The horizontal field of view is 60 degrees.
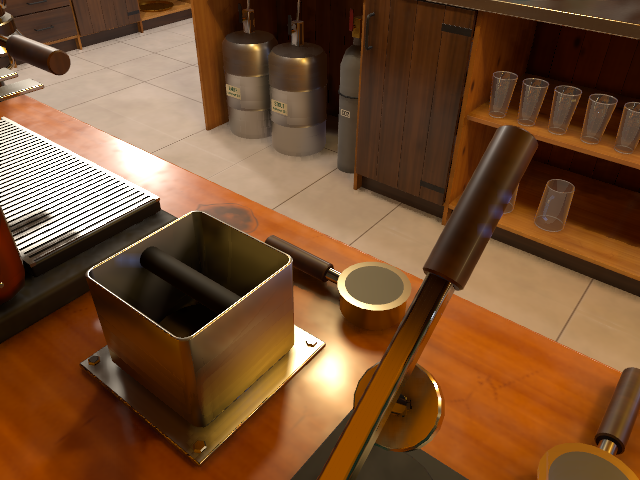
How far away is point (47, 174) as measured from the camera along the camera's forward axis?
2.386 feet

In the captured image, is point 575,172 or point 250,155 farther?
point 250,155

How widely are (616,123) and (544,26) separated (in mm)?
552

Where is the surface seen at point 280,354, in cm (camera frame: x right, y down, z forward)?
(-3.8, 10.9, 52.7)

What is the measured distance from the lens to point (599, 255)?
6.480 feet

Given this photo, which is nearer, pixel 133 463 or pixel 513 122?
pixel 133 463

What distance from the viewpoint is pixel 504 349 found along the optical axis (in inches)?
21.91

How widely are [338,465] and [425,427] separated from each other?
62 millimetres

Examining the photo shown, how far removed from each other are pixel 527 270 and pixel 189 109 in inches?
83.28

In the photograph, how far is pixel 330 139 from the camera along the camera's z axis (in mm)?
2933

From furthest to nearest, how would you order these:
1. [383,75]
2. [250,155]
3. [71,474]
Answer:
[250,155], [383,75], [71,474]

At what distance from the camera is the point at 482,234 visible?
0.312 metres

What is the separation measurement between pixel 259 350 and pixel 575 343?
157.4cm

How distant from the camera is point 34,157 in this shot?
2.507 ft

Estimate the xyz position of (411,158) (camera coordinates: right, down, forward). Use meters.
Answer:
(0.368, -0.328, 2.221)

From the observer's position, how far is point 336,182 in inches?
101.38

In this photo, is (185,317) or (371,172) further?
(371,172)

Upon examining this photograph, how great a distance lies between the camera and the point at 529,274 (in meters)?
2.054

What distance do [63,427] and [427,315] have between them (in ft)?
1.154

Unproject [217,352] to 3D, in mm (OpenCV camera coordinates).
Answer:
(-82, 90, 441)

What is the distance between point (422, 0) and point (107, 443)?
1816 mm

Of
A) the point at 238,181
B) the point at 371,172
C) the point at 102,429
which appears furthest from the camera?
the point at 238,181

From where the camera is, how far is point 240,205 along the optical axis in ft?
2.507
